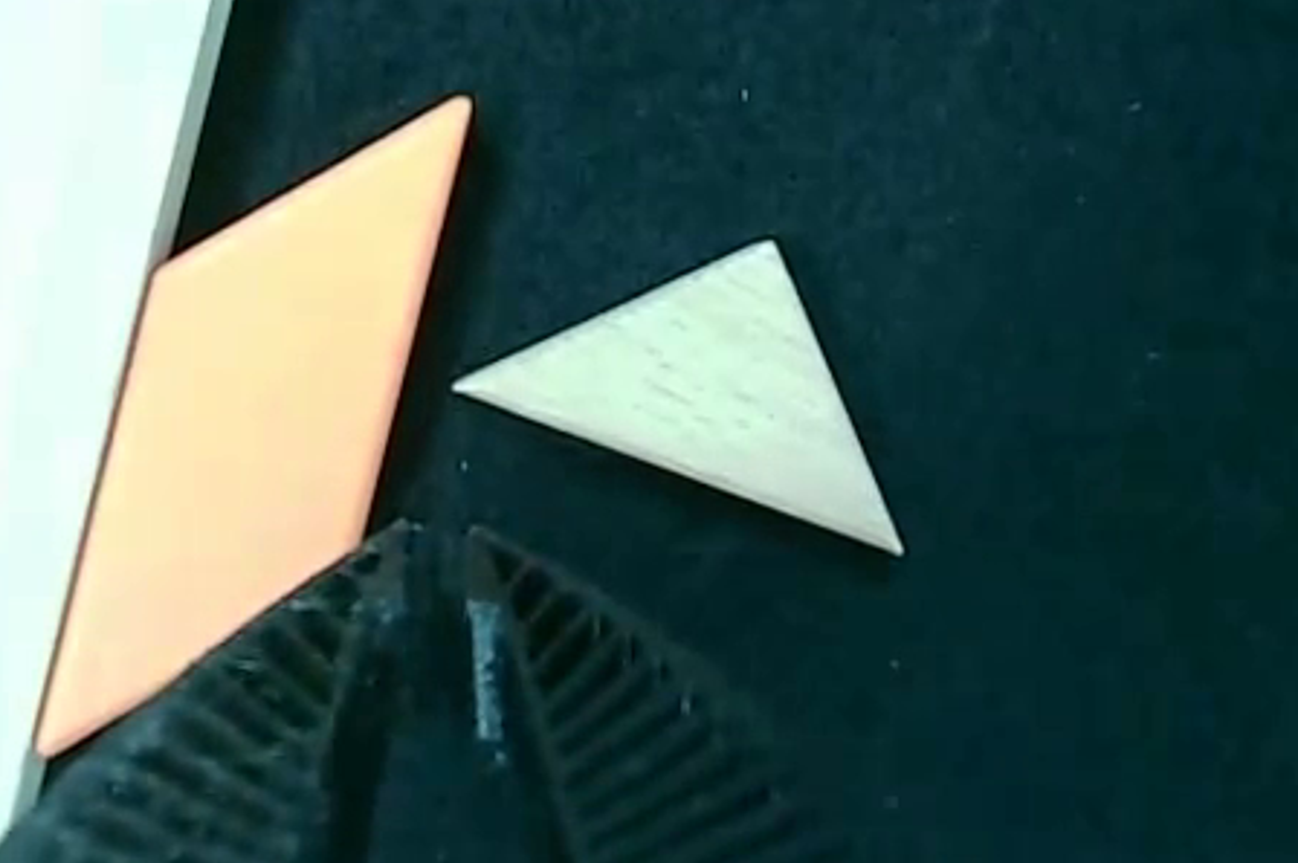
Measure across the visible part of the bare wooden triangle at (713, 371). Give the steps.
True size ≈ 2.5 cm
Endpoints: (675, 474), (762, 241)
Apparent size = √((762 - 675)² + (474 - 241)²) = 249 px
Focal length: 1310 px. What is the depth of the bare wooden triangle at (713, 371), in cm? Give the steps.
Depth = focal length · true size / apparent size = 1310 · 2.5 / 249 = 13.2 cm
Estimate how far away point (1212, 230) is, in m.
0.143
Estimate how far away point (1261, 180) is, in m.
0.143
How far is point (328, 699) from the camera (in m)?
0.103
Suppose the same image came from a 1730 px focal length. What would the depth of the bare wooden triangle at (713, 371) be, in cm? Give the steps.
Depth = focal length · true size / apparent size = 1730 · 2.5 / 249 = 17.4 cm
